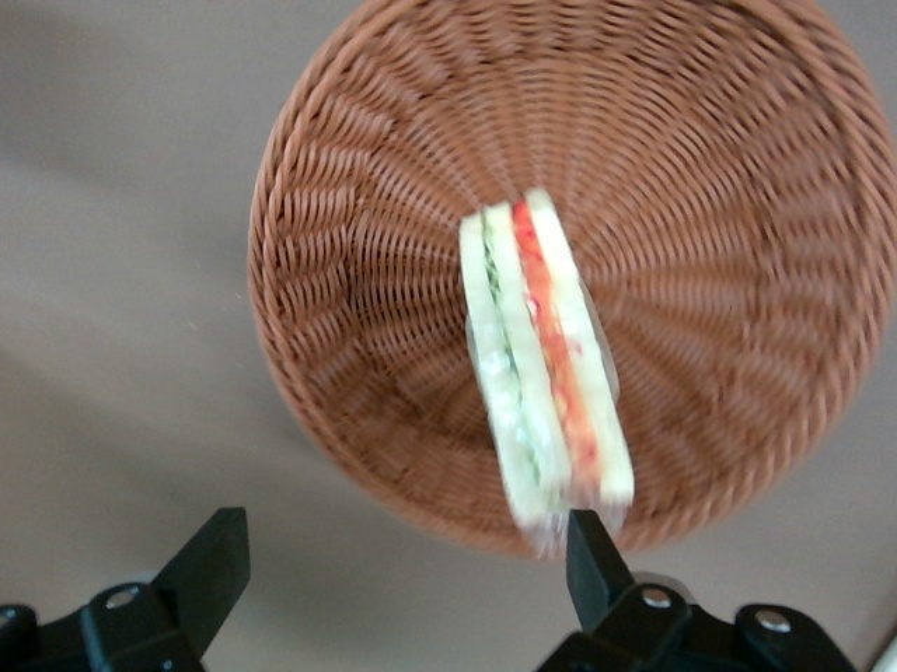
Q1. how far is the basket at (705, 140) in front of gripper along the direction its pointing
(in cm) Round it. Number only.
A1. 12

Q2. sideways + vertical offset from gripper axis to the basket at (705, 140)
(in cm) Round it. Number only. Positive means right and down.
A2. +14, -13

